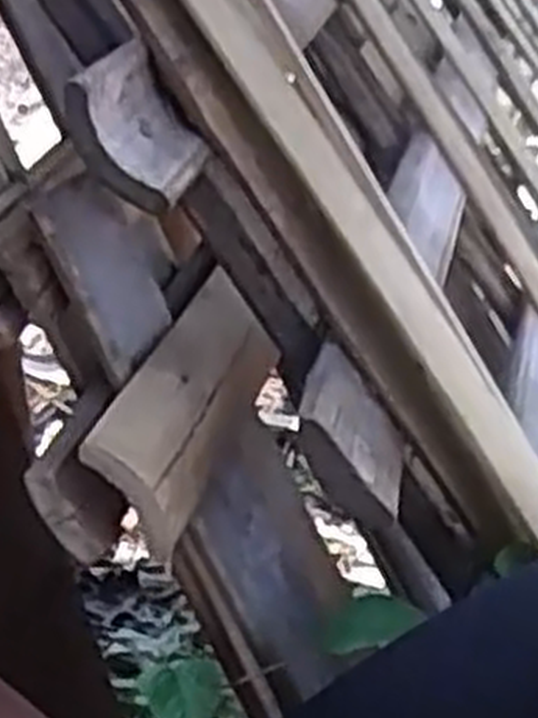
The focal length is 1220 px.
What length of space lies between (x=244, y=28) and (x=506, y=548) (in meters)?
0.213

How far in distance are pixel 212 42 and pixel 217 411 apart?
13.4cm

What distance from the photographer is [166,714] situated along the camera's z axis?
1.556 feet

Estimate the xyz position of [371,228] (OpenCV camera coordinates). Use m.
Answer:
(0.037, -0.047, 0.447)

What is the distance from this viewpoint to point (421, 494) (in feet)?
1.693

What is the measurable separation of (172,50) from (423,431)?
0.169 metres

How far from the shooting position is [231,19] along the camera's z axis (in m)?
0.430

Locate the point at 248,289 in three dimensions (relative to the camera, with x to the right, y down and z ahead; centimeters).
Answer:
(-0.8, -2.7, 47.8)

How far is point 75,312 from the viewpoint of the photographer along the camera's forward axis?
0.450 metres

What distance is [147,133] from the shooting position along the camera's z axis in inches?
16.56

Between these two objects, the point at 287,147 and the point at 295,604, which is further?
the point at 295,604

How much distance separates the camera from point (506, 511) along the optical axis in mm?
470

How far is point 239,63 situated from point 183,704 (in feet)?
0.799

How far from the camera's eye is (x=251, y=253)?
483mm

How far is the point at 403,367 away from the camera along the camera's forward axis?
1.523 feet

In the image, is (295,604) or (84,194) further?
(295,604)

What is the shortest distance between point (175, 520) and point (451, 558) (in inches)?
5.94

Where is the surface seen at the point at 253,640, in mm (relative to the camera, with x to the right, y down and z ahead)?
(-6, 111, 480)

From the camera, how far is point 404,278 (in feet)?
1.501

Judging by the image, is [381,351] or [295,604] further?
[295,604]
